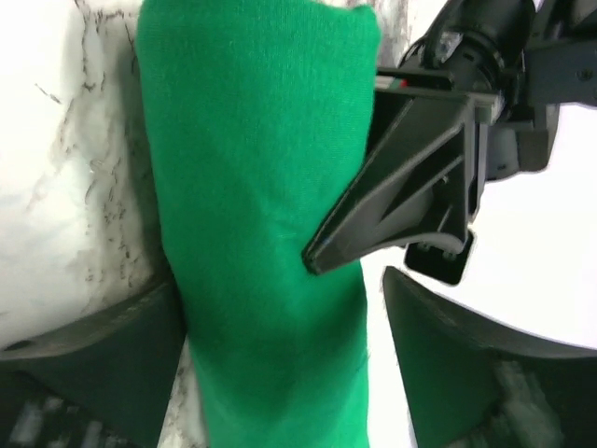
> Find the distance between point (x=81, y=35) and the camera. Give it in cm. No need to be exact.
The camera is 11 cm from point (x=81, y=35).
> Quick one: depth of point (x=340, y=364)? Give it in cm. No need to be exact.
15 cm, roughly.
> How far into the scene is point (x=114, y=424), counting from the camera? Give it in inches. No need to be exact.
About 3 in from the camera.
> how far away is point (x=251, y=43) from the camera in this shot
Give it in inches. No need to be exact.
It's roughly 4 in from the lens.
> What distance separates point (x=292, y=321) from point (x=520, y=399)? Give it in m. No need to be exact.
I get 0.08 m.
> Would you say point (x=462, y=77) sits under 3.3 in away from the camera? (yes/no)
No
